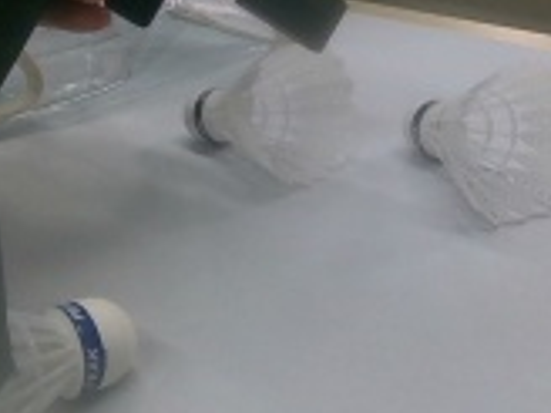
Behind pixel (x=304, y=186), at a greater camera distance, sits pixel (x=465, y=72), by 11.8 cm.
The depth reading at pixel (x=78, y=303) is 20.6 cm.
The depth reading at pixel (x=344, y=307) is 24.0 cm.
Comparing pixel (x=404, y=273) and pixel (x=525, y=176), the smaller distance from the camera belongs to pixel (x=404, y=273).
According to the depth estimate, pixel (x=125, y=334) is 20.6 cm from the camera.
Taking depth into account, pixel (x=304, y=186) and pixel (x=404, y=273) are 7.4 cm apart.
